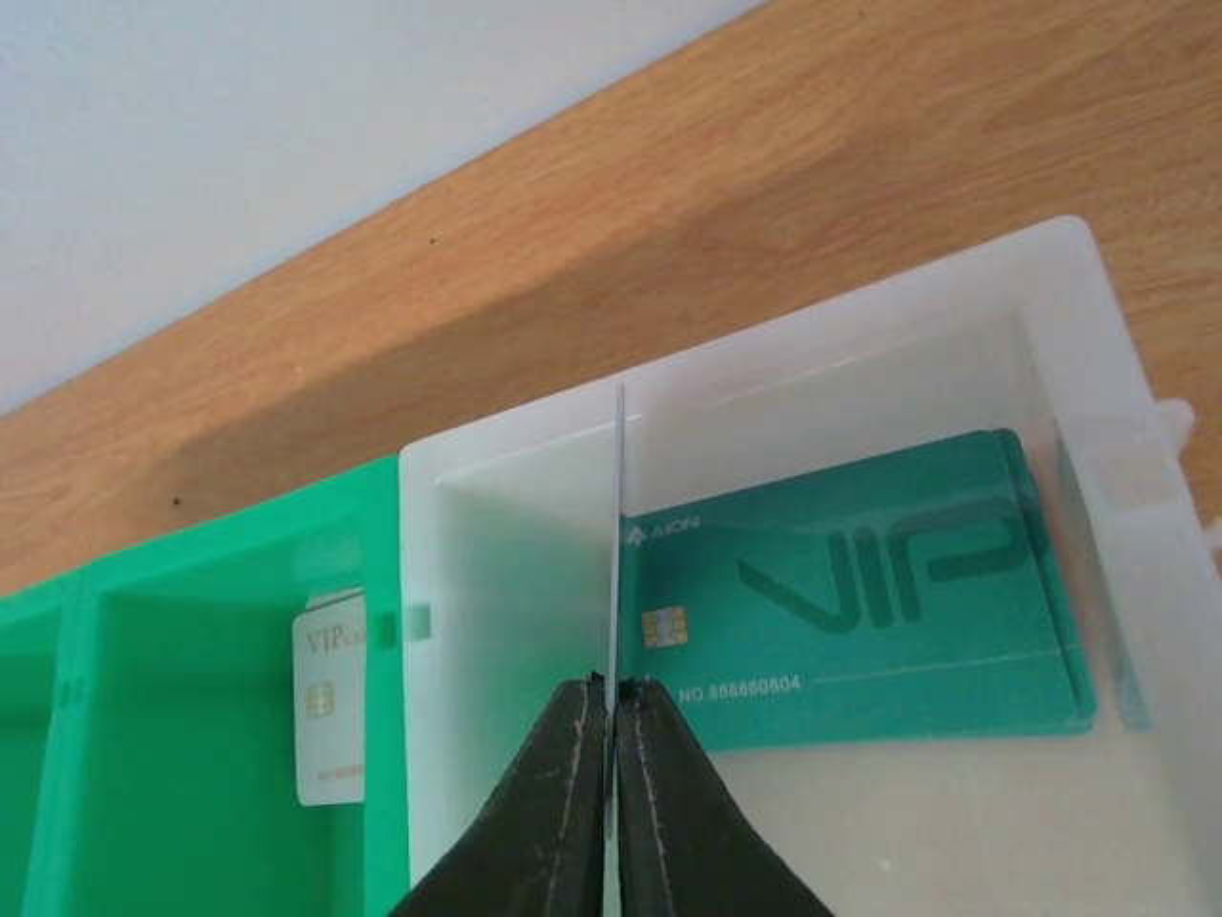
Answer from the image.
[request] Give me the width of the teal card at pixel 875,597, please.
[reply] It's about 5.2 centimetres across.
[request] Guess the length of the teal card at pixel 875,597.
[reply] Somewhere around 8.2 centimetres.
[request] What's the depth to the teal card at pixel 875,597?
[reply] Its depth is about 14.4 centimetres.
